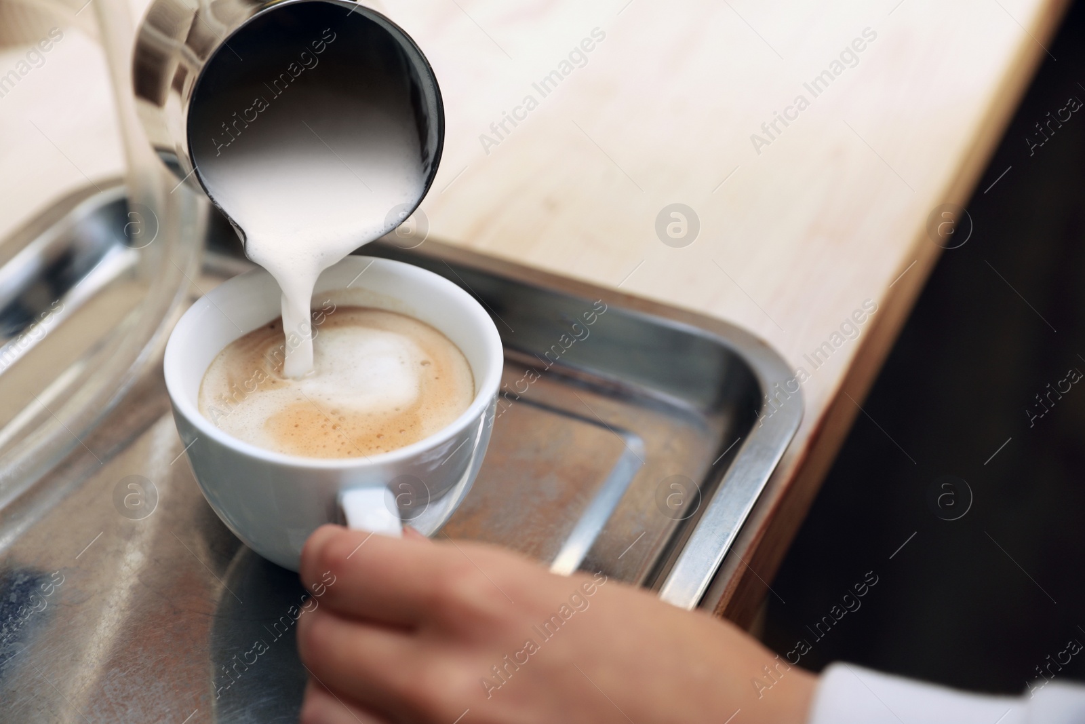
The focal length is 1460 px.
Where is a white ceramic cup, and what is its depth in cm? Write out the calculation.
Position in the image: (333, 484)
Endpoints: (187, 448), (499, 374)
Size in the image = sqrt((499 - 187)**2 + (448 - 374)**2) = 321 px
True size ~ 9.2 cm
Depth = focal length * true size / size in the image = 1460 * 9.2 / 321 = 41.8 cm
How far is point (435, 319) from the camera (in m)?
0.474
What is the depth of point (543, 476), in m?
0.503
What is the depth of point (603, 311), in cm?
53.7
